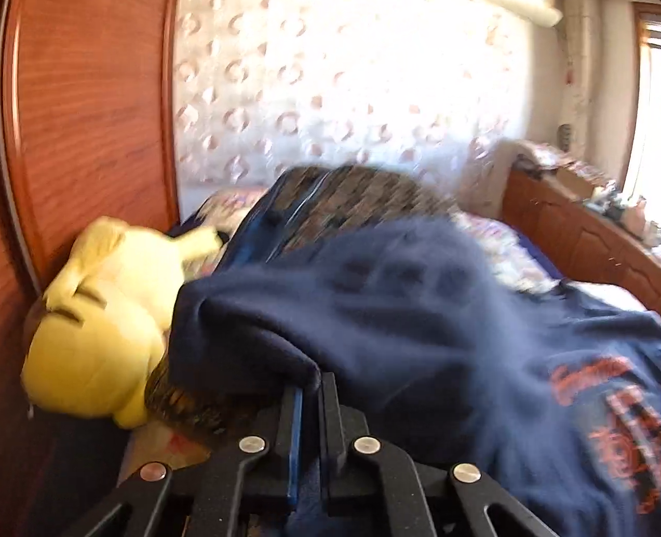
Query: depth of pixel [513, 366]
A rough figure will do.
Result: Pixel [513, 366] sits about 19 centimetres away.
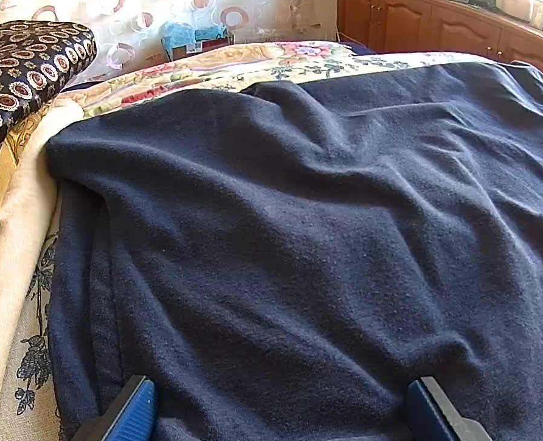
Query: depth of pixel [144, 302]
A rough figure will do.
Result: Pixel [144, 302] sits about 13 centimetres away.
